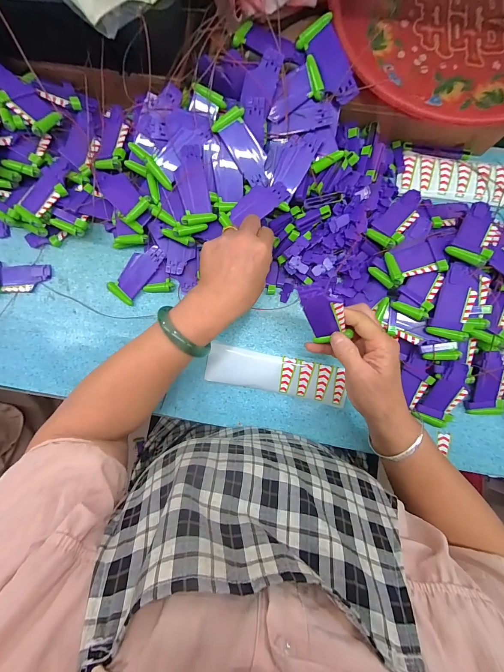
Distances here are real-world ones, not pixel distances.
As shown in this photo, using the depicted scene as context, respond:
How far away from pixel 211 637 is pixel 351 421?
297 millimetres

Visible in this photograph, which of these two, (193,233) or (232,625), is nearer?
(232,625)

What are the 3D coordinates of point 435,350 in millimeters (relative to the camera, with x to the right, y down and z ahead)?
(226, 18, 368)

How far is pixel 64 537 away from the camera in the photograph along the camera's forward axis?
0.197 meters

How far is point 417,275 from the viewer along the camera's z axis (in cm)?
37.1

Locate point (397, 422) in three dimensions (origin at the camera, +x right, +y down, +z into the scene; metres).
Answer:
(0.146, 0.088, 0.302)

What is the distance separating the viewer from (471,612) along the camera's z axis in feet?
0.671

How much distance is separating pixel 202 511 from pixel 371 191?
0.410m

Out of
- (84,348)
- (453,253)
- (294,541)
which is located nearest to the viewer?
(294,541)

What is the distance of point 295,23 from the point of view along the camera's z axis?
14.02 inches

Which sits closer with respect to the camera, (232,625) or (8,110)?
(232,625)

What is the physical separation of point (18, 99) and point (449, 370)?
62.2cm

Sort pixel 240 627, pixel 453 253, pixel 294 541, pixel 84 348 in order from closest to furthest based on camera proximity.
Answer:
pixel 240 627 → pixel 294 541 → pixel 453 253 → pixel 84 348

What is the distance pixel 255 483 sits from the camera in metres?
0.250

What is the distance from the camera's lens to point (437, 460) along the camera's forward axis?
1.065 feet

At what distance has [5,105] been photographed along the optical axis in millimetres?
361

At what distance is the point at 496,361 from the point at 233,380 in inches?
12.90

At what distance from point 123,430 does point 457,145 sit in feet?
1.822

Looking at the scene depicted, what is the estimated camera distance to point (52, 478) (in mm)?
253

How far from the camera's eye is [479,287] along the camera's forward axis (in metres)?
0.357

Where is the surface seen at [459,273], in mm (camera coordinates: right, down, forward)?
(247, -75, 356)

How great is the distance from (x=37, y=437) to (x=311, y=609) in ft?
0.973

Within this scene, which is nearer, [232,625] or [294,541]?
[232,625]
